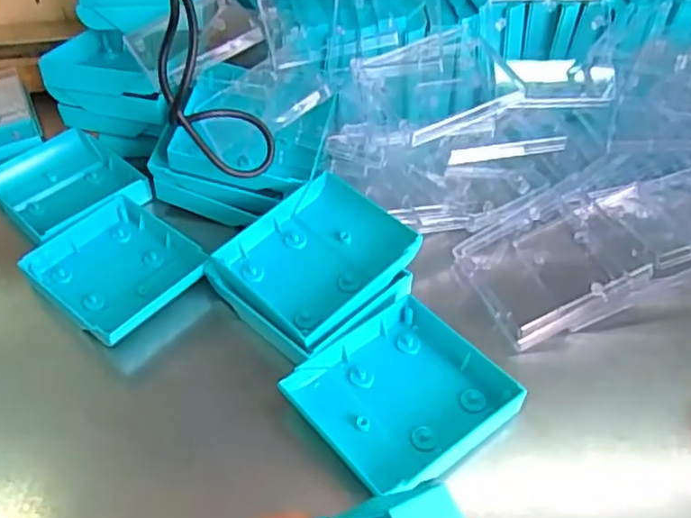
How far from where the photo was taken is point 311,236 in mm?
486

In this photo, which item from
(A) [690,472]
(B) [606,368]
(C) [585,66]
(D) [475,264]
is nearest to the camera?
(A) [690,472]

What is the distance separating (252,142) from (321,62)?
9.4cm

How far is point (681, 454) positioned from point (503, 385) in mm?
106

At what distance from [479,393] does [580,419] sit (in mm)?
64

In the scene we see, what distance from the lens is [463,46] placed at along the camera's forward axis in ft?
1.798

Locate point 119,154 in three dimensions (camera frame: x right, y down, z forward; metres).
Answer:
(-0.205, -0.094, 0.573)

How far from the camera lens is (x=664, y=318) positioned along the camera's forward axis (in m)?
0.480

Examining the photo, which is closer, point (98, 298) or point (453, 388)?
point (453, 388)

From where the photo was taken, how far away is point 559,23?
552 mm

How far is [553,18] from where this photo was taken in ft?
1.791

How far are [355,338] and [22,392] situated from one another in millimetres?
232

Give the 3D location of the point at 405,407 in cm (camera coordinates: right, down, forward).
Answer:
(3.7, 9.4, 40.8)

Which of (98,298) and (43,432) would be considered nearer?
(43,432)

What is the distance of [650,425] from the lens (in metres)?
0.412

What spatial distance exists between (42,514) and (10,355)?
5.30 inches

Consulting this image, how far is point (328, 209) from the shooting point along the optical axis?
1.634 feet

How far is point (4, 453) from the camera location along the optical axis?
0.387 m

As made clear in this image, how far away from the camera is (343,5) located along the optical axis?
54.3 cm

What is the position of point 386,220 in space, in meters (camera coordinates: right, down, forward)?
(0.028, -0.027, 0.474)

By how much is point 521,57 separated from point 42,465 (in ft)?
1.595

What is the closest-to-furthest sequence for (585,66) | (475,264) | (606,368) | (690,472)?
(690,472)
(606,368)
(475,264)
(585,66)

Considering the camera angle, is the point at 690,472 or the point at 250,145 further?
the point at 250,145
